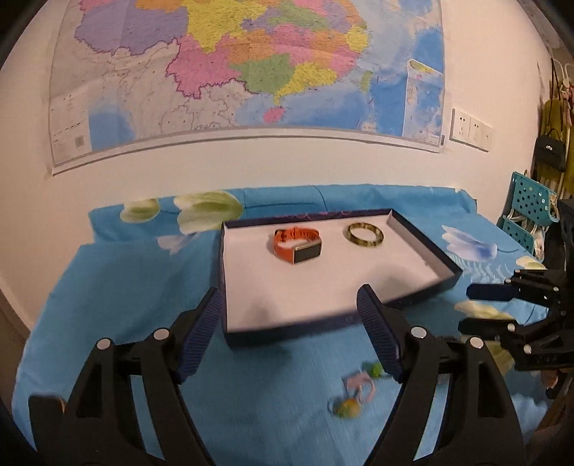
(1) In this gripper camera view, is the orange smartwatch too wide to fit between fingers that open to 28 millimetres?
Solution: Yep
(2) Looking at the frame, which way is the blue cloth located at x=258, y=405 from the orange smartwatch, up or down?
Solution: Down
(3) Does sliding the orange smartwatch across to the blue cloth located at x=258, y=405 bring it closer to the camera or take it farther from the camera?
Solution: Closer
